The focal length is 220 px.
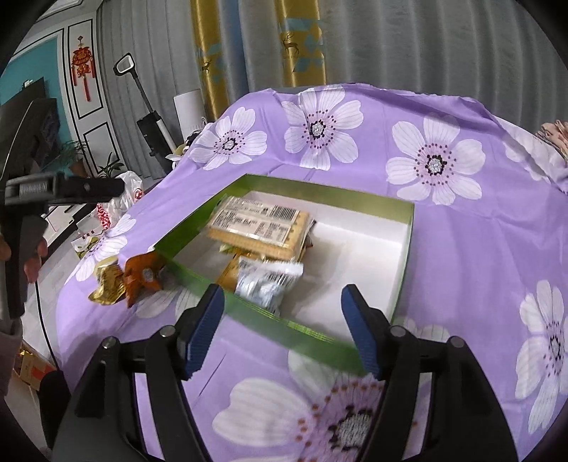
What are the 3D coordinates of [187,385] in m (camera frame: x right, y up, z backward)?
(-0.099, -0.156, -0.165)

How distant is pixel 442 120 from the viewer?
1.123 feet

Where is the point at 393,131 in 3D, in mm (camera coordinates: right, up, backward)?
(246, 229, -413)

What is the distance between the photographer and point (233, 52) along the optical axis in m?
0.782

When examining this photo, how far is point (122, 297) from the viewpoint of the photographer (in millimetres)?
257

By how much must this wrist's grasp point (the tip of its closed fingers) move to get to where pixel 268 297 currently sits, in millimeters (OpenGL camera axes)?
(-16, -22, -61)

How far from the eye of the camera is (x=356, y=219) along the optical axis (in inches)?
11.80

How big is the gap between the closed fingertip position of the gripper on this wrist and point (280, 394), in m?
0.114

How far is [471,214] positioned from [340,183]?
0.286m

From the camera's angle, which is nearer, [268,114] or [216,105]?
[268,114]

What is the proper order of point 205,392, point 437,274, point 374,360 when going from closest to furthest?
point 374,360, point 205,392, point 437,274

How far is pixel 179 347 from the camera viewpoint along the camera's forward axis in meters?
0.065

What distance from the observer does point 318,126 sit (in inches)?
19.57

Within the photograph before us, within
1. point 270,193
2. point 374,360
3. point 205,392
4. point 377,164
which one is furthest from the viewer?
point 377,164

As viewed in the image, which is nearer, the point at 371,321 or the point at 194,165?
the point at 371,321

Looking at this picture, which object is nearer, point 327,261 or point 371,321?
point 371,321

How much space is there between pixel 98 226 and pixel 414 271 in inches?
42.10

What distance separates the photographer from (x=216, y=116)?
1.103m

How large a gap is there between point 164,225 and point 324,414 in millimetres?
407

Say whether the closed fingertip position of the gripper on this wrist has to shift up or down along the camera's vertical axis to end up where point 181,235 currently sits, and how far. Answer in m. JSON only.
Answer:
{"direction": "up", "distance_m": 0.032}

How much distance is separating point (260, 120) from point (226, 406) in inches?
25.54

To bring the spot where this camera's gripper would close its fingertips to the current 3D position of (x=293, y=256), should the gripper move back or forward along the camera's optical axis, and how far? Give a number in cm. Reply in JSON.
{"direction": "forward", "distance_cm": 7.6}

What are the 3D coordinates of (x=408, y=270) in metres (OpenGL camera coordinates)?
(0.160, -0.049, -0.247)

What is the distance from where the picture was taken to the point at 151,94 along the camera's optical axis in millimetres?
1177

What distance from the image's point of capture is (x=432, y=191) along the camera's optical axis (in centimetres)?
37.2

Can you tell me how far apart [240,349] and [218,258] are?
0.146 meters

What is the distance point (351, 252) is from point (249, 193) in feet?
0.660
